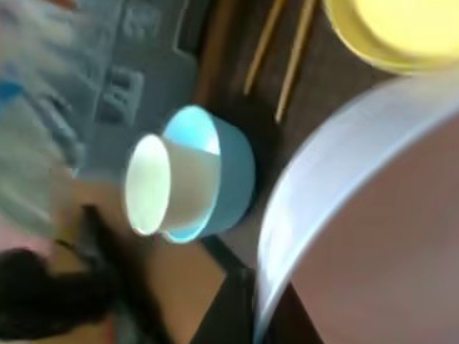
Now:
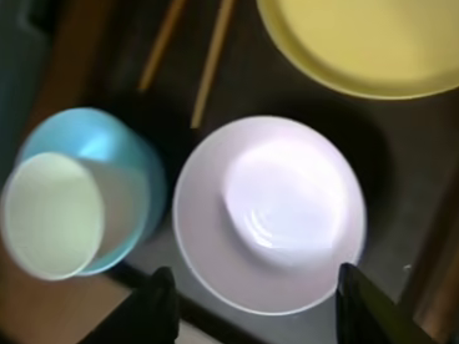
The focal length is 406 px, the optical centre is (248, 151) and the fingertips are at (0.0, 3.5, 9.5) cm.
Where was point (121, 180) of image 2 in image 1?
[205, 162]
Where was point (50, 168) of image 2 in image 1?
[149, 145]
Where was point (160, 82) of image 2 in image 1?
[260, 85]
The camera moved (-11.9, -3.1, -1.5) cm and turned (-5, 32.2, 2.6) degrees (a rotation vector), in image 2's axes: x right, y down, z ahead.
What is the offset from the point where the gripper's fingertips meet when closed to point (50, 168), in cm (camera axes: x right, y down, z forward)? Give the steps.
Match in image 1: (149, 145)
Lens distortion: small
Without the rotation = (149, 145) rotated by (5, -32.2, -2.6) degrees = (-174, 112)
Disparity in x = -174 − 50 = -224 px
Pixels from centre = -174 − 248 = -422 px
Depth = (focal length × move right − pixels from centre × move ahead) / disparity = (406 × (-11.9) − (-422) × (-1.5)) / (-224) = (-4831.4 − 633) / (-224) = -5464.4 / (-224) = 24.4 cm
Right of the camera = (x − centre x) × depth / focal length = (50 − 248) × 24.4 / 406 = -11.9 cm
Down from the camera = (y − centre y) × depth / focal length = (168 − 151) × 24.4 / 406 = 1.0 cm
From the fingertips = (right, down, depth) − fingertips = (-11.9, 1.0, 24.4) − (0.0, 3.5, 9.5) = (-11.9, -2.5, 14.9) cm
Between the fingers? no
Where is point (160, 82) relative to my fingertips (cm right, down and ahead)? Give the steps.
Match in image 1: (260, 85)
Lens distortion: small
Without the rotation = (260, 85) rotated by (5, -32.2, -2.6) degrees = (1, 38)
Disparity in x = 1 − 160 = -159 px
Pixels from centre = 1 − 248 = -247 px
Depth = (focal length × move right − pixels from centre × move ahead) / disparity = (406 × (-11.9) − (-247) × (-1.5)) / (-159) = (-4831.4 − 370.5) / (-159) = -5201.9 / (-159) = 32.7 cm
Right of the camera = (x − centre x) × depth / focal length = (160 − 248) × 32.7 / 406 = -7.1 cm
Down from the camera = (y − centre y) × depth / focal length = (82 − 151) × 32.7 / 406 = -5.6 cm
From the fingertips = (right, down, depth) − fingertips = (-7.1, -5.6, 32.7) − (0.0, 3.5, 9.5) = (-7.1, -9.1, 23.2) cm
Between the fingers? no
